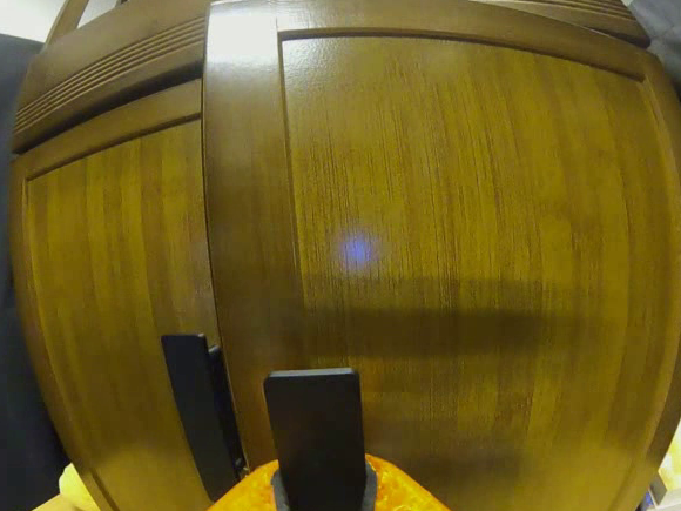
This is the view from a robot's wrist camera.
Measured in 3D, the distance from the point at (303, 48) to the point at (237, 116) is 6 cm.
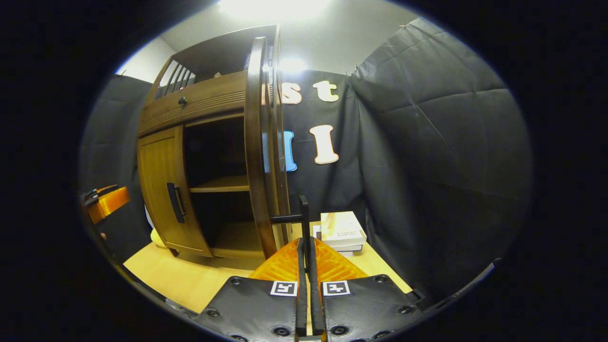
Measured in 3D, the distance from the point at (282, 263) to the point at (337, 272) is 4 cm.
